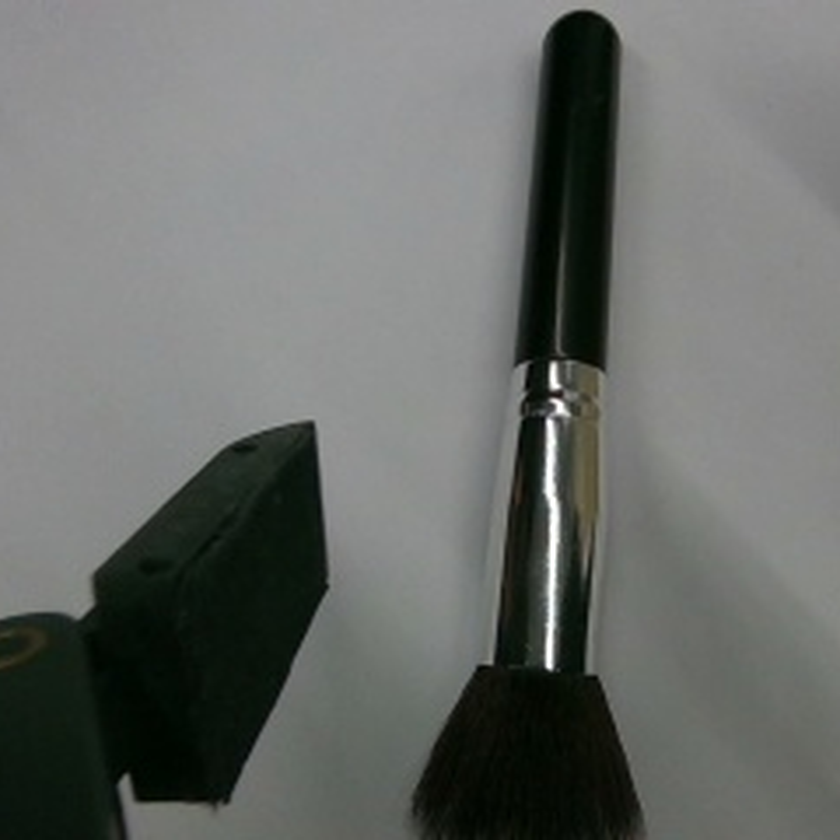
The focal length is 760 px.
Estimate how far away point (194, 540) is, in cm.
7.0
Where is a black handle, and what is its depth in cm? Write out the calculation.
Pixel: (568, 257)
Endpoints: (534, 186), (611, 191)
Span in pixels = √((611 − 534)² + (191 − 186)²) = 77 px
True span ≈ 1.5 cm
Distance from the camera = focal length × true span / span in pixels = 760 × 1.5 / 77 = 14.8 cm
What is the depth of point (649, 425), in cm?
14.5
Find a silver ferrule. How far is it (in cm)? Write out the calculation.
Pixel: (547, 537)
Endpoints: (536, 665), (562, 362)
Span in pixels = √((562 − 536)² + (665 − 362)²) = 304 px
True span ≈ 5.0 cm
Distance from the camera = focal length × true span / span in pixels = 760 × 5.0 / 304 = 12.5 cm
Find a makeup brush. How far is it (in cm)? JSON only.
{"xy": [526, 778], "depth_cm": 10.6}
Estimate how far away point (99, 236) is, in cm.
15.0
